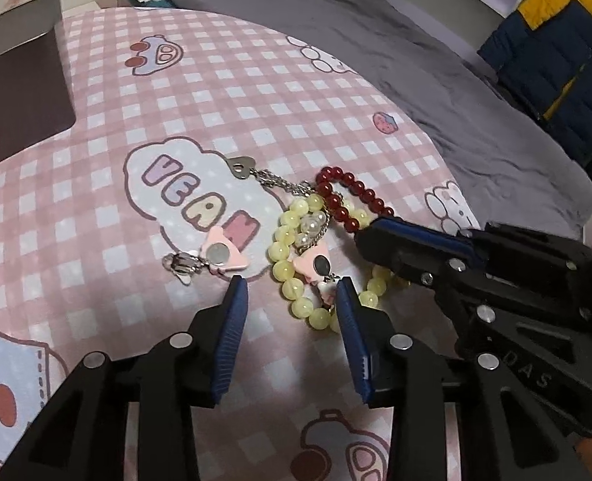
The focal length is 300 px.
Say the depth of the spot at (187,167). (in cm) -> 14.7 cm
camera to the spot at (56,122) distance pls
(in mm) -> 126 mm
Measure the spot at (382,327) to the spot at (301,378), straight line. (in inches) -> 1.9 in
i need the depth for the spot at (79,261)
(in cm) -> 11.0 cm
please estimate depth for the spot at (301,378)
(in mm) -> 117 mm
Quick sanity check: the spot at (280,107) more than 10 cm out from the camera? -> yep
